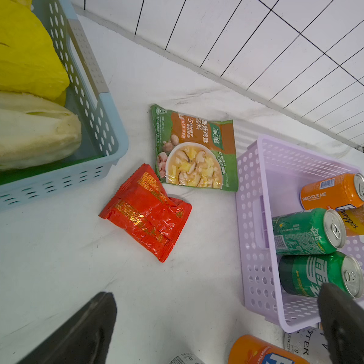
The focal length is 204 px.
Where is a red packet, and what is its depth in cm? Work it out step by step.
Position in the image: (147, 214)
Opposite edges: (119, 187), (180, 232)
Span in pixels = sqrt((180 - 119)**2 + (232 - 187)**2) = 76 px
True span ~ 9.9 cm
Depth = focal length * true span / span in pixels = 204 * 9.9 / 76 = 26.6 cm
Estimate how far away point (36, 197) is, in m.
0.211
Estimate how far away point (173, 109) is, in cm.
34.9
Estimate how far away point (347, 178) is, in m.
0.377
